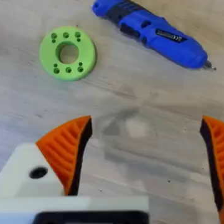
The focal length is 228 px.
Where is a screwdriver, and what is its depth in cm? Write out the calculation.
Pixel: (172, 43)
Edges: (148, 47), (164, 19)
Apparent size = √((164 − 148)² + (47 − 19)²) = 32 px
Physical size ≈ 5.4 cm
Depth = focal length × physical size ÷ apparent size = 228 × 5.4 ÷ 32 = 38.5 cm
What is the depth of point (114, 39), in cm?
41.7
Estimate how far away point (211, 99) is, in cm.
43.6
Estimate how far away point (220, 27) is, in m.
0.438
